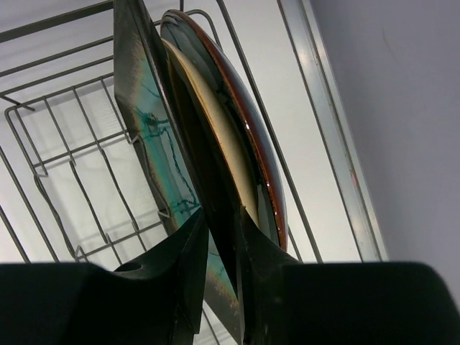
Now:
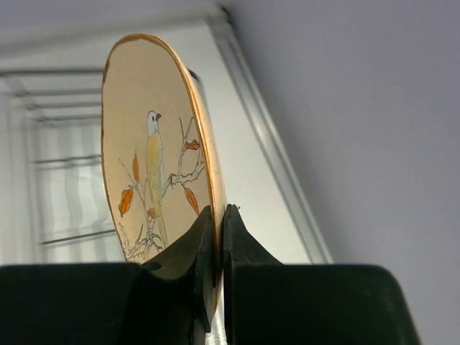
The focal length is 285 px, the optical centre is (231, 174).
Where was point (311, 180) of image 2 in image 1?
[385, 167]
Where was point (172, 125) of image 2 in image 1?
hidden
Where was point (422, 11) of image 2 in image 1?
out of view
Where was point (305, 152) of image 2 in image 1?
[383, 130]
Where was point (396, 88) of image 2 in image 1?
out of view
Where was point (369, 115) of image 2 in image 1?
out of view
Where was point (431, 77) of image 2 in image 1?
out of view
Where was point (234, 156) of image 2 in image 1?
[280, 127]
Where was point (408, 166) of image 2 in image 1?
out of view
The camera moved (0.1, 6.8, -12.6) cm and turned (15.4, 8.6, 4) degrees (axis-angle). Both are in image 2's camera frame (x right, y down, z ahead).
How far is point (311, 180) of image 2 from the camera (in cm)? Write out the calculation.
Same point in image 1: (385, 167)
Lens distortion: small
Without the rotation = (385, 167) rotated by (-15.4, -8.6, -4) degrees = (338, 234)
Parallax in y = 234 - 180 = 54 px
Pixels from centre = 234 - 174 = 60 px
Depth = (focal length * move down - pixels from centre * move ahead) / parallax = (285 * 6.8 - 60 * (-12.6)) / 54 = (1938 - (-756)) / 54 = 2694 / 54 = 49.9 cm
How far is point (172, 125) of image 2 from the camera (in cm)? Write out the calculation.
Same point in image 1: hidden, so can't triangulate
Estimated depth: about 17.3 cm
